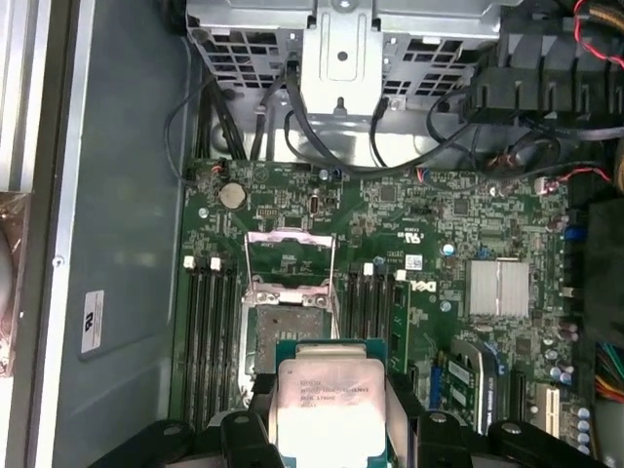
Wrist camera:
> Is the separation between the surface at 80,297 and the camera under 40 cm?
Yes
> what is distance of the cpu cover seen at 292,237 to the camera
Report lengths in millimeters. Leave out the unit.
272
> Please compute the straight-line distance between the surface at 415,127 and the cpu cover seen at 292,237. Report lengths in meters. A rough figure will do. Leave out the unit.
0.15
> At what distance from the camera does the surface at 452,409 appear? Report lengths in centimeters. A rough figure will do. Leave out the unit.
26
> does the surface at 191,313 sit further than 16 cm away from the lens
Yes
